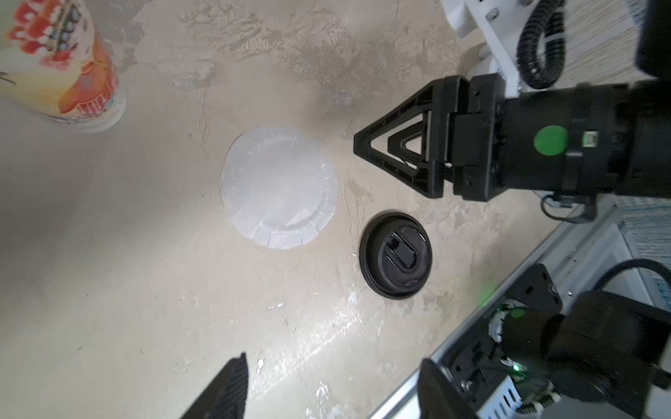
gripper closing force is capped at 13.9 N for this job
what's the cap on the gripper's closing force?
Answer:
13.9 N
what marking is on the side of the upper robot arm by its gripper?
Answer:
a round green dot
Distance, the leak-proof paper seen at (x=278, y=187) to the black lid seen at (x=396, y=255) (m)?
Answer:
~0.141 m
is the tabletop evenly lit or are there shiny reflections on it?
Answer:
shiny reflections on it
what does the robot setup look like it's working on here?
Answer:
probably putting a lid on a drink cup
